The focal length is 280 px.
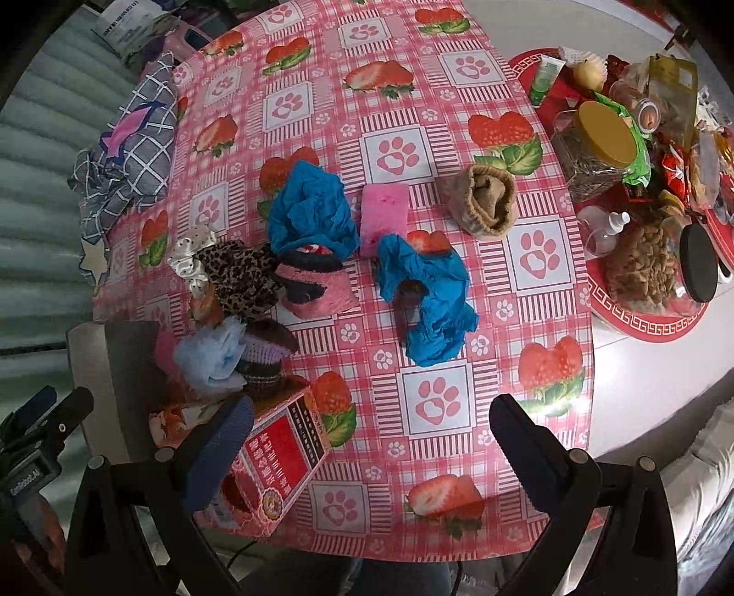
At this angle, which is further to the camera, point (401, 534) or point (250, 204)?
point (250, 204)

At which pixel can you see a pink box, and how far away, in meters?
[279,458], 0.185 meters

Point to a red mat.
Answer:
[651,325]

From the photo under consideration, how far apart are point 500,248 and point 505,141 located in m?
0.12

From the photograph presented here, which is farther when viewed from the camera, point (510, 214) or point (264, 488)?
point (510, 214)

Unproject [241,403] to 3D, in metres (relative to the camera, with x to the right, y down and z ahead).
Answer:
(-0.049, 0.034, 0.096)

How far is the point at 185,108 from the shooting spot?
0.32 metres

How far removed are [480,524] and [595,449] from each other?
88.7 centimetres

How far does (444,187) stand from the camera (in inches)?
10.00

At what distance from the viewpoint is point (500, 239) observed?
245 mm

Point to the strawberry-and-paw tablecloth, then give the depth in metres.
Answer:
(394, 156), 0.262 metres

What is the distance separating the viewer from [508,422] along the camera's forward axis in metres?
0.09

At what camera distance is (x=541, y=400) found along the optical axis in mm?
238

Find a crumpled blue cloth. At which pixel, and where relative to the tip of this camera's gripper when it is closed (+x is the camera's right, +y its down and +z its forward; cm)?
[311,215], offset (-5.2, -12.1, 10.3)

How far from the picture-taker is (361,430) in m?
0.27

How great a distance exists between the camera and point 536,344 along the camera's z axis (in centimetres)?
24.0

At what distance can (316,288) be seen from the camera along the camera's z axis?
0.760 ft

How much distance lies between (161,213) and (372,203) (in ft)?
1.08

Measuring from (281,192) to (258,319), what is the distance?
133mm

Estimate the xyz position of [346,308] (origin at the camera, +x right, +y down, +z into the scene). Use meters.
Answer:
(-0.021, -0.004, 0.249)

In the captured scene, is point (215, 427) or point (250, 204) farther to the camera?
point (250, 204)
